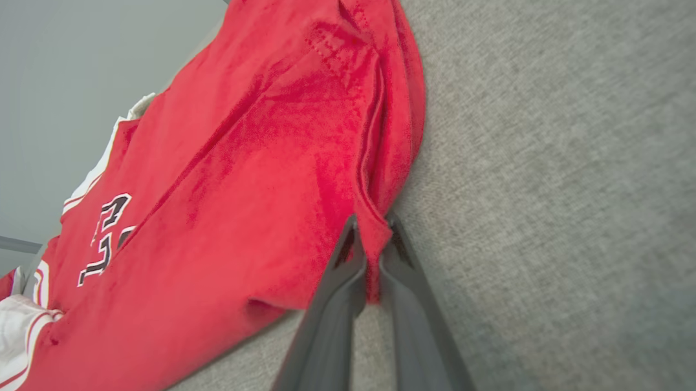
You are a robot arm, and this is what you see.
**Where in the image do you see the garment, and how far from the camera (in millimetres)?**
<257, 178>, 132 millimeters

